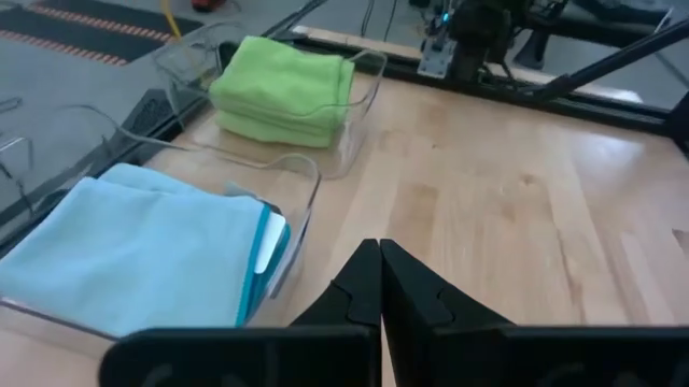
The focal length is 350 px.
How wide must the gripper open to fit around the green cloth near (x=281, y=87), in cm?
about 16.6 centimeters
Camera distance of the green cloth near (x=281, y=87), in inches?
about 16.8 inches
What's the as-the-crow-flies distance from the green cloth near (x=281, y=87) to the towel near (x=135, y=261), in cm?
about 25.8 centimeters
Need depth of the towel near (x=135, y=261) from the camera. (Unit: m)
about 0.267 meters
